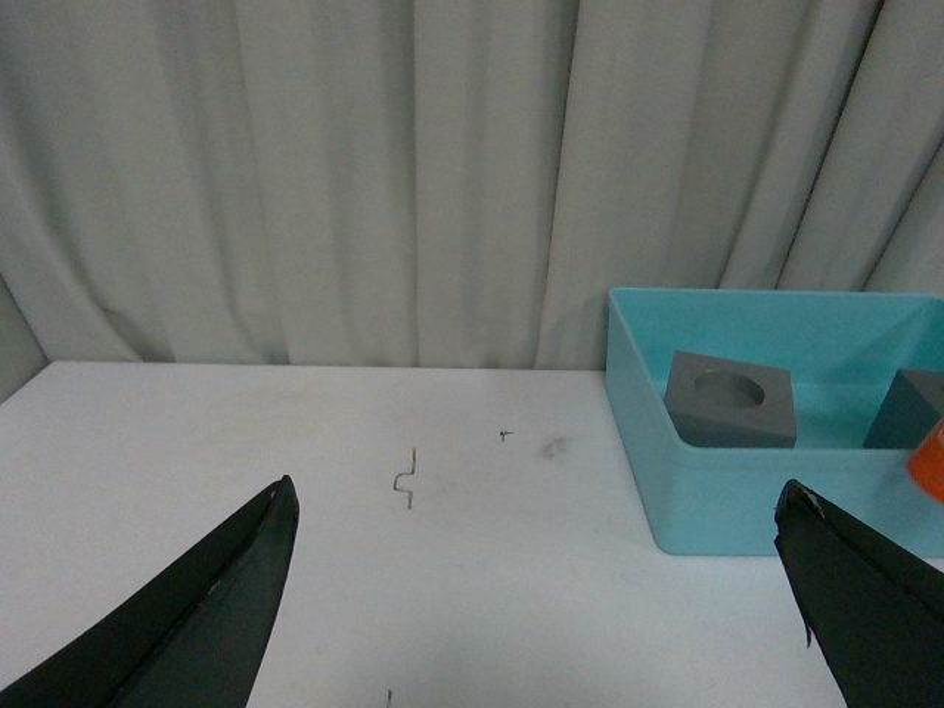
What's the planar correction from the current tool axis to the box at (x=708, y=503) in cm?
Answer: 14.2 centimetres right; 19.5 centimetres down
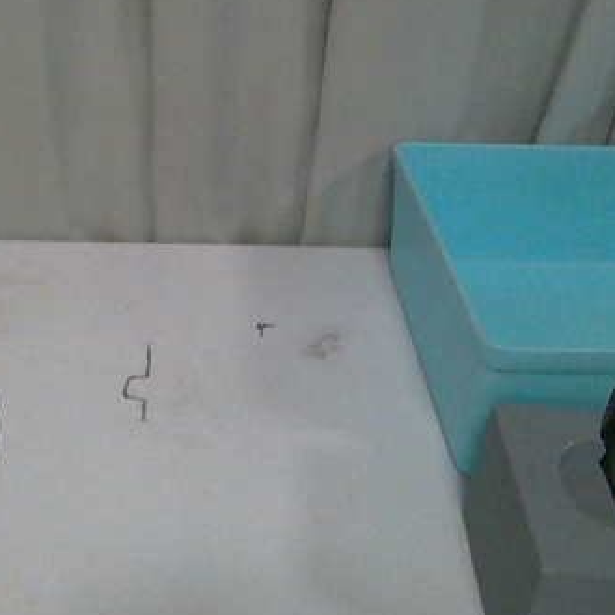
What's the planar correction from the current tool axis to the round-recess cube at (x=545, y=561) in cm?
Answer: 11.4 centimetres right; 17.5 centimetres down
